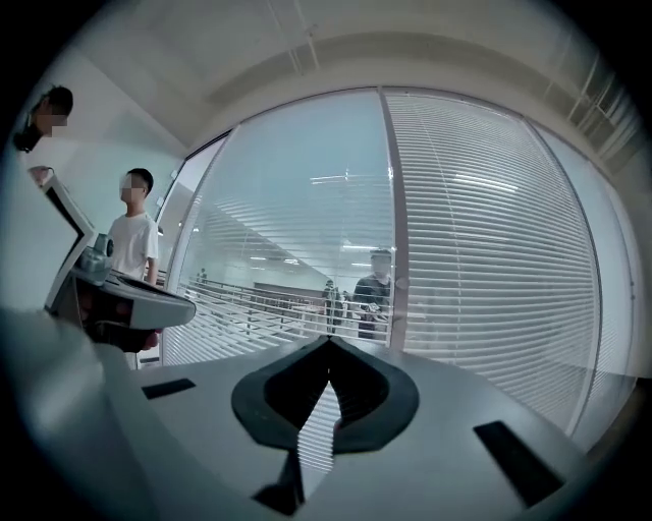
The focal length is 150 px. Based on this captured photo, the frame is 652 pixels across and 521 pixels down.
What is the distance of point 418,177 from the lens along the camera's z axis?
16.04 inches

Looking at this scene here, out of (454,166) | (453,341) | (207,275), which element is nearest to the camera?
(453,341)

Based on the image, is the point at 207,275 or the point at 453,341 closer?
the point at 453,341

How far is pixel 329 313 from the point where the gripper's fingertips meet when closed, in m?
0.290

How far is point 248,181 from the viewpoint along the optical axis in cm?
60.7

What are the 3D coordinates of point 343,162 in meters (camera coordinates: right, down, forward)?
(0.059, -0.349, 0.501)

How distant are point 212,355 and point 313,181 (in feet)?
2.378

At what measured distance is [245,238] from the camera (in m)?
0.521

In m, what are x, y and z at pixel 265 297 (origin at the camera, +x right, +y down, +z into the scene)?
(-0.188, 0.118, 0.439)

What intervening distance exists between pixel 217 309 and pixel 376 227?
603 mm

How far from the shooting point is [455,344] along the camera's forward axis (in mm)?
276

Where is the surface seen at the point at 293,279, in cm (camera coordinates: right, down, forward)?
(-9.6, 5.9, 43.4)

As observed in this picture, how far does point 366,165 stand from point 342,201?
0.552 ft

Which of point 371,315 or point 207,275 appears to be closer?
point 371,315

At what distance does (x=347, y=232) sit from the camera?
1.412 ft

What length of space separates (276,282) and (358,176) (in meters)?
0.428

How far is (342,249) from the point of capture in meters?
0.421

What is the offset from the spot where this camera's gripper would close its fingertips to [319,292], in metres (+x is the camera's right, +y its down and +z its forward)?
(-0.015, 0.038, 0.298)

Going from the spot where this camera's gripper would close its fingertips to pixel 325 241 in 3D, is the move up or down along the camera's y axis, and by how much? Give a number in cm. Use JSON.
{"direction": "up", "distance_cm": 10.2}

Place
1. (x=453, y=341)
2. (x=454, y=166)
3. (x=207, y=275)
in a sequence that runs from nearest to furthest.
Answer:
(x=453, y=341), (x=454, y=166), (x=207, y=275)

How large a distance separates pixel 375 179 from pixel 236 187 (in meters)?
0.602

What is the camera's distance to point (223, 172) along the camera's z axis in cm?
69.6

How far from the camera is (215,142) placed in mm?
1017

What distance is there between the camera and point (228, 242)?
1.768 ft

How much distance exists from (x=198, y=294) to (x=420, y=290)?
0.781 meters

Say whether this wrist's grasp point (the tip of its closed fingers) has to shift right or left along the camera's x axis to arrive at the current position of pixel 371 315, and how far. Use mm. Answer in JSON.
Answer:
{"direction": "right", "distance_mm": 113}
